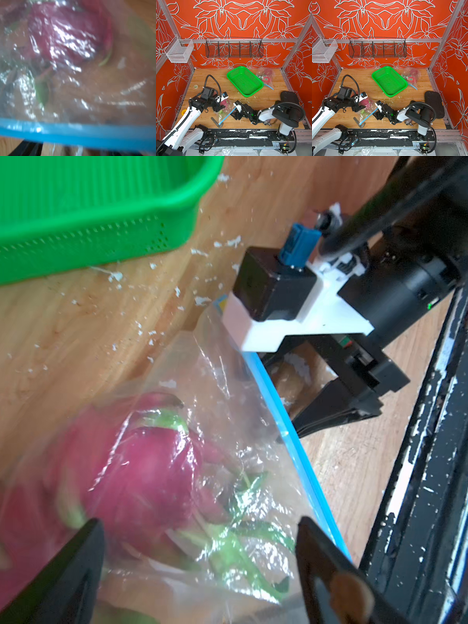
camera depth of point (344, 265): 14.3 cm.
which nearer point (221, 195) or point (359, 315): Point (359, 315).
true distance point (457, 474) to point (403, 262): 20.3 cm.
